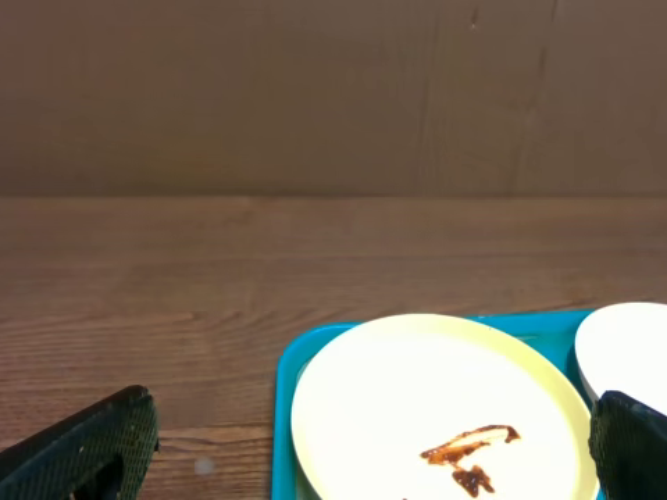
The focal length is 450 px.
The surface at [420, 442]: how much farther than the surface at [145, 393]? Round it. Write numbers in words.
Eighteen centimetres.
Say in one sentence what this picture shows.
A pale plate with a brown smear on it sits in a teal tray on a wooden surface, next to a white dish.
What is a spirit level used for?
A spirit level is used to check whether a surface is perfectly horizontal or vertical.
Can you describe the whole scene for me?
A teal tray rests on a brown wood-grain surface, holding a cream-coloured round plate with dark brown smears and a white dish that is cut off at the right edge. Behind the surface is a plain brown vertical panel. Your two dark gripper fingers show at the lower left and lower right.
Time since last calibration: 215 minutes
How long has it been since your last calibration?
It has been 215 minutes since my last calibration.
Depth of the yellow-green plate at [435, 403] from the viewer? Round it. Write numbers in words.
Thirty centimetres.
Depth check: is the surface at [431, 135] in front of the surface at [488, 315] from the camera's point of view?
No.
Estimate how far from the lens the surface at [204, 97] is. Round it. Write numbers in words.
Fifty-five centimetres.
